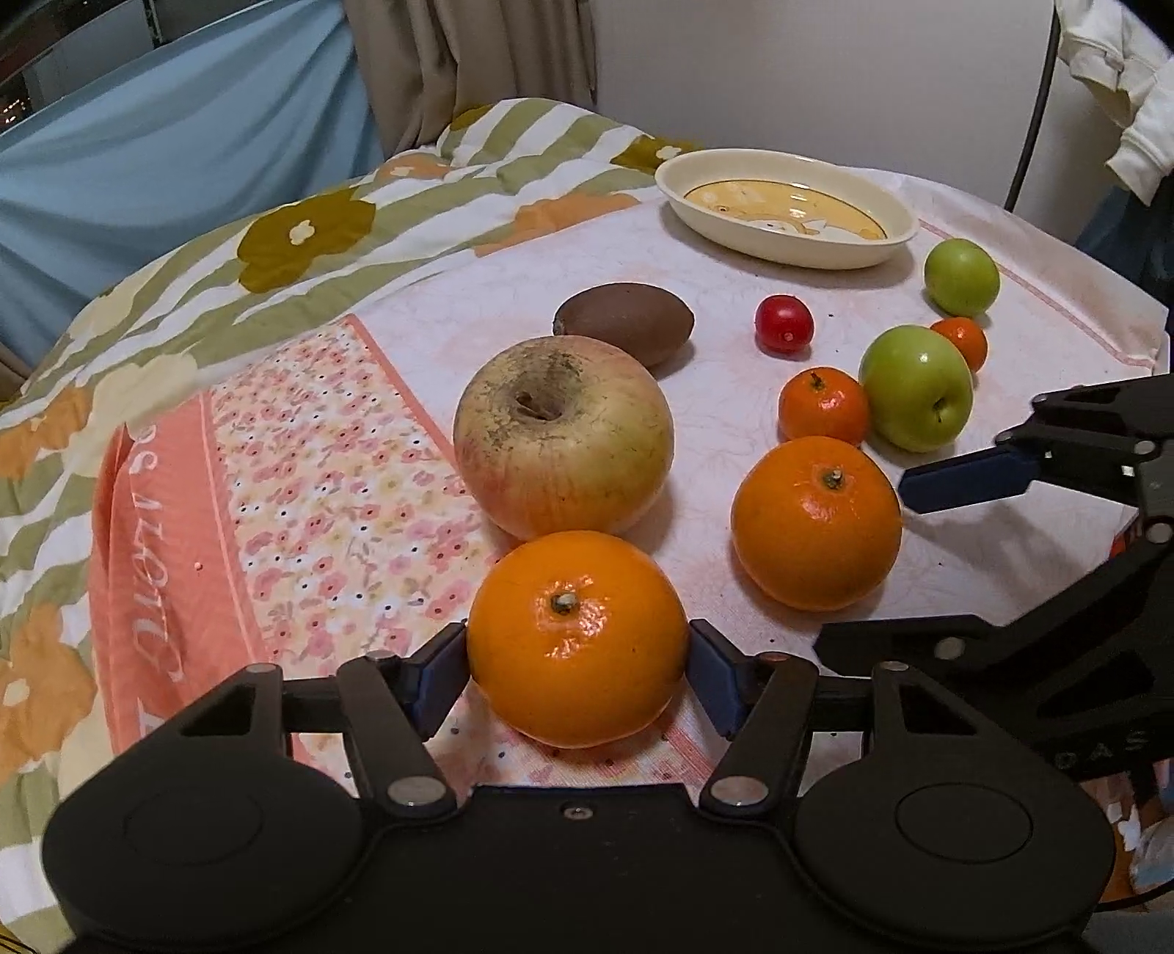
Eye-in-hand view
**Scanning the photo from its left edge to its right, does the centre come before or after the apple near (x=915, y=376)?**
before

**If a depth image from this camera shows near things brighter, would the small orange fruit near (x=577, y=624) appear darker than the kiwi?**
no

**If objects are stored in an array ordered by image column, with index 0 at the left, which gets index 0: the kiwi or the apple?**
the kiwi

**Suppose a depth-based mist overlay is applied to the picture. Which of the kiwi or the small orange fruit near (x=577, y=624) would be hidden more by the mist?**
the kiwi

